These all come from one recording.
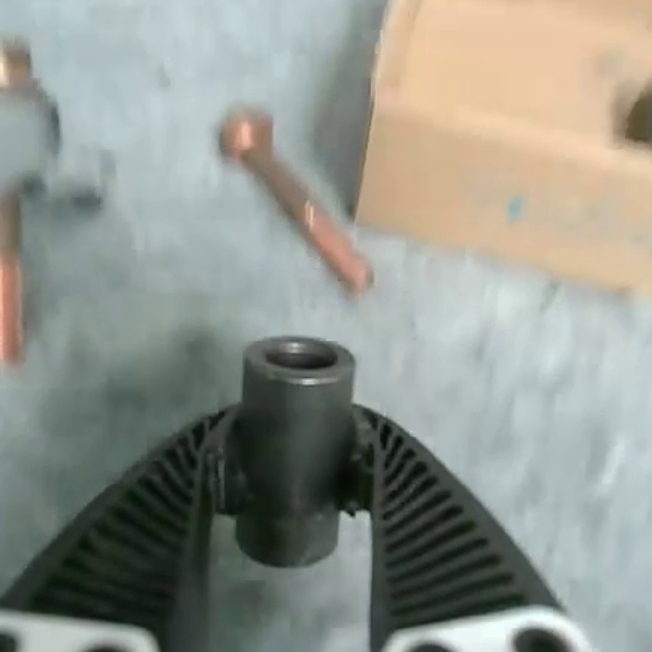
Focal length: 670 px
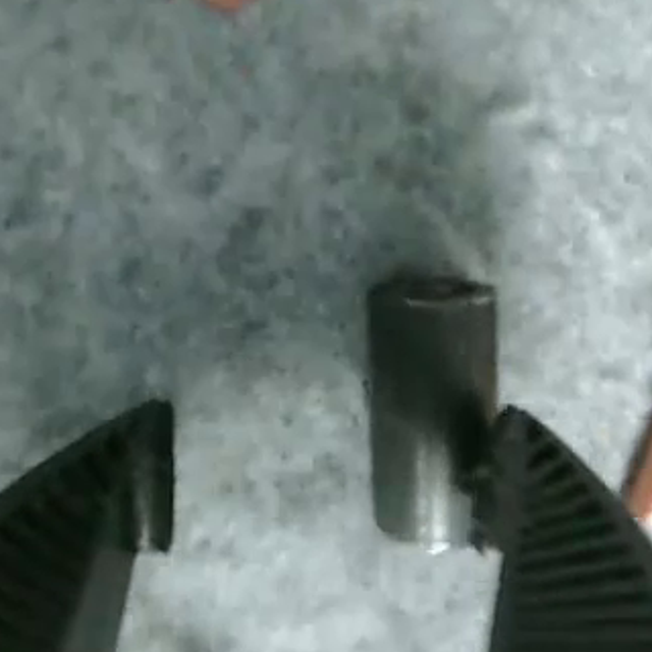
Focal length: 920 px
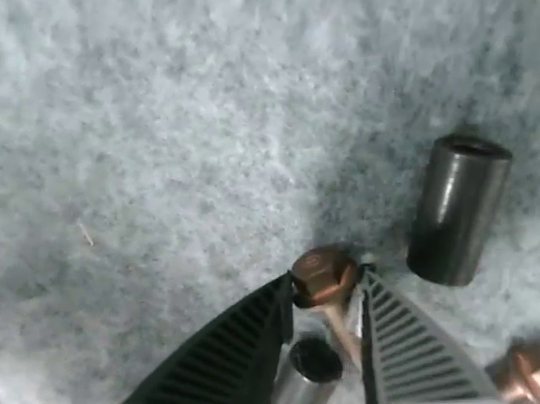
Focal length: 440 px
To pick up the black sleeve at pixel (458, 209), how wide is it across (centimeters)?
1.8 cm
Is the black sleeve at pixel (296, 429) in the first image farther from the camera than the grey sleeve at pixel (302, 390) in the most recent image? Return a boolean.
False
